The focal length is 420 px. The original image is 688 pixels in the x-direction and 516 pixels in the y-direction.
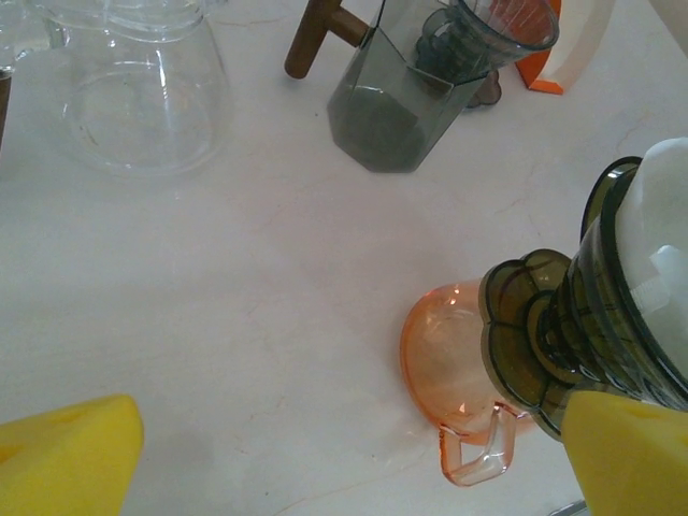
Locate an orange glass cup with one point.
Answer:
(452,360)

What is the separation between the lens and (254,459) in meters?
0.226

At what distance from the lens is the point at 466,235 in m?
0.338

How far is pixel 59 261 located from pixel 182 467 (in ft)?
0.428

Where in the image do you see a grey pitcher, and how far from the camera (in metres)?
(392, 102), 0.279 metres

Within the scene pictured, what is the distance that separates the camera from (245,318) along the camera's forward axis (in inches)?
10.02

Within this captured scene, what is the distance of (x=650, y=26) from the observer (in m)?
0.629

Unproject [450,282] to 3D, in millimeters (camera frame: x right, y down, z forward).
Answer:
(79, 18, 316)

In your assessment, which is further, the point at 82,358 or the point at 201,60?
the point at 201,60

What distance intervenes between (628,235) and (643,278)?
0.014 meters

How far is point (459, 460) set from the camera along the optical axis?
225 mm

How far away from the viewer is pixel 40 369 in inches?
8.29

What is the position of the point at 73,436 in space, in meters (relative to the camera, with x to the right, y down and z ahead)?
(-0.047, 0.031, 0.073)

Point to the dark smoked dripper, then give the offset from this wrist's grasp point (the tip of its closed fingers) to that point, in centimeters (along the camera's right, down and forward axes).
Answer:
[570, 344], offset (8.8, 0.0, 7.2)

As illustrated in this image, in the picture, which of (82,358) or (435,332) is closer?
(82,358)

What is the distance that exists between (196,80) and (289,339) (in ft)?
0.672

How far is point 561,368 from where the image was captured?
0.183 m

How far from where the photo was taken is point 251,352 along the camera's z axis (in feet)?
0.813

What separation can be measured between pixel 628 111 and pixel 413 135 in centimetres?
37.1

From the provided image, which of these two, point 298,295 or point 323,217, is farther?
point 323,217
